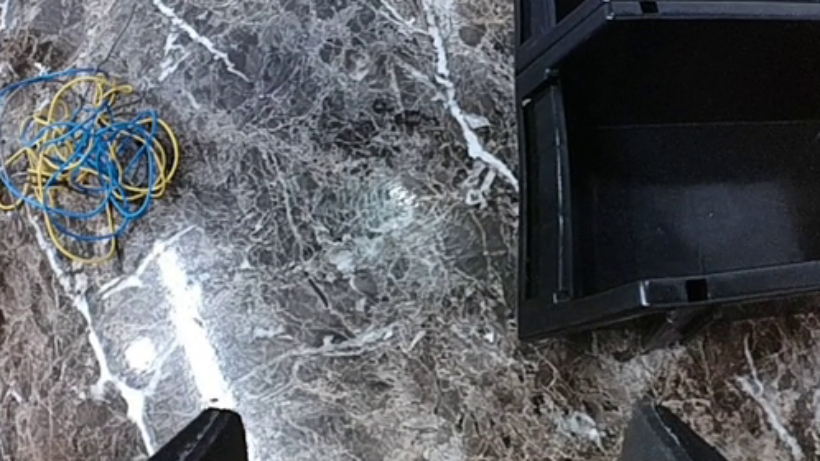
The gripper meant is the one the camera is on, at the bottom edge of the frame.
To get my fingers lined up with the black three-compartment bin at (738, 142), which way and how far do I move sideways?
5.9 in to the right
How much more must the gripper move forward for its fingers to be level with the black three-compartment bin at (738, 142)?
roughly 6.6 in
